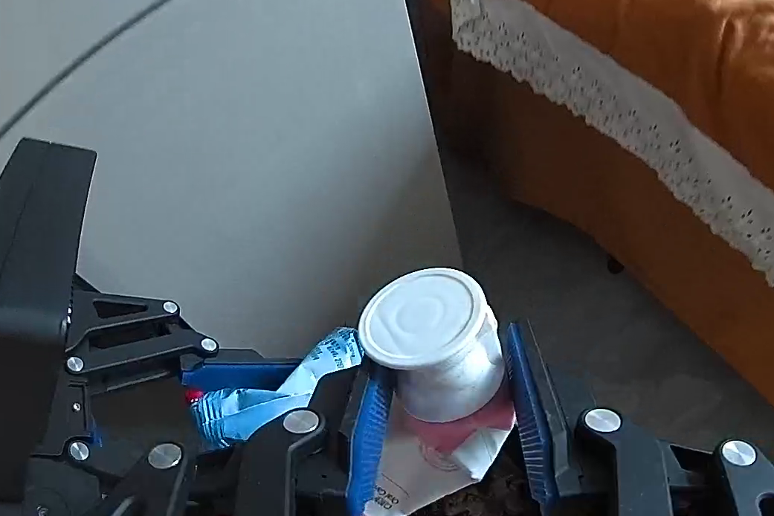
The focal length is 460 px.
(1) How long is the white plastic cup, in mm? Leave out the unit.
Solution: 36
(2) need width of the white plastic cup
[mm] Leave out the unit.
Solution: 24
